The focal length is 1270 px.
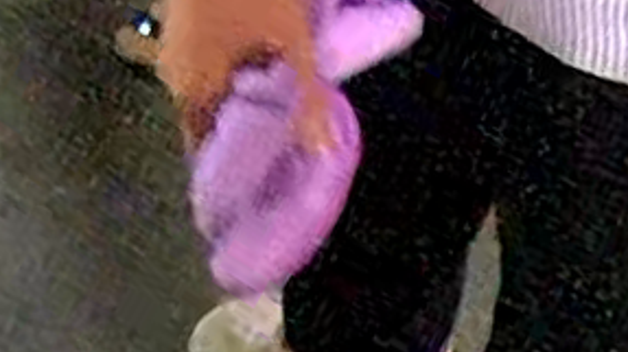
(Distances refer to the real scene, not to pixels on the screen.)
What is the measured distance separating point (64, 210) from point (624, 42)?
33.52 inches

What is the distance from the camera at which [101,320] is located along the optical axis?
1.245 metres

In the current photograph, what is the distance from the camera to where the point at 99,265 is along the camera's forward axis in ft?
4.170

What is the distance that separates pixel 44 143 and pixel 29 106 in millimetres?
42

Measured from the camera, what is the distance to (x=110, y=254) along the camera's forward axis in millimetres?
1291

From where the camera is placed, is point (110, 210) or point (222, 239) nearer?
point (222, 239)

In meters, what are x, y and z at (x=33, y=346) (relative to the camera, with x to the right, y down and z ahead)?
(-0.261, 0.159, 1.184)

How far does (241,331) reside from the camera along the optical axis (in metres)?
1.253

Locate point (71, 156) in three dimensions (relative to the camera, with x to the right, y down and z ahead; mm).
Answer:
(-250, -20, 1298)

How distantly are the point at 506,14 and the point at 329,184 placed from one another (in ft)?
0.352

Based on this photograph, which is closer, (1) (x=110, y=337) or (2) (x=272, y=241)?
(2) (x=272, y=241)

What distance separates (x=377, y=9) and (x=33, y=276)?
2.306 ft

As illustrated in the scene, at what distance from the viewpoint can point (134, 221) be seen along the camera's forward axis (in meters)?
1.316

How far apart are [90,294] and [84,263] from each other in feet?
0.104

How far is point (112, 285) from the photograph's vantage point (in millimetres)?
1268

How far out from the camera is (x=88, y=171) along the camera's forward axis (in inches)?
51.74

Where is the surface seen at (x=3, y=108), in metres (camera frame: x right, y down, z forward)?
(-0.313, -0.068, 1.269)

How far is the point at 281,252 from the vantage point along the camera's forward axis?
0.556 metres

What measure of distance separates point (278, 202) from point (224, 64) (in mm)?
66

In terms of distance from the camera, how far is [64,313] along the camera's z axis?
1.216m

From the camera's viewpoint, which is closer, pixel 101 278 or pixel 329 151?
pixel 329 151
